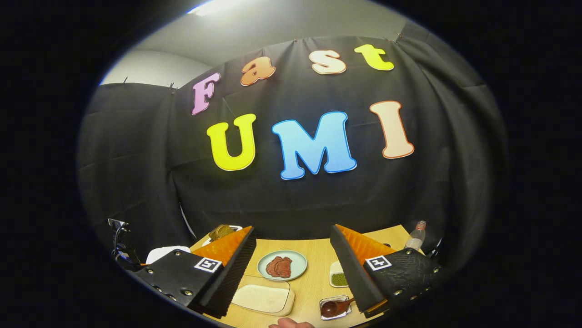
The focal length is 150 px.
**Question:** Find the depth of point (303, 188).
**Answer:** 0.615m

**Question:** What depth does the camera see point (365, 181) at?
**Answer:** 0.549m

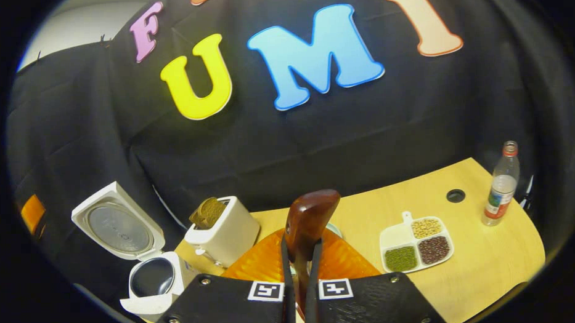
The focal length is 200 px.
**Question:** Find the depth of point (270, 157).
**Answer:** 0.642m

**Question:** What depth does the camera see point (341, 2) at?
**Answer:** 0.356m

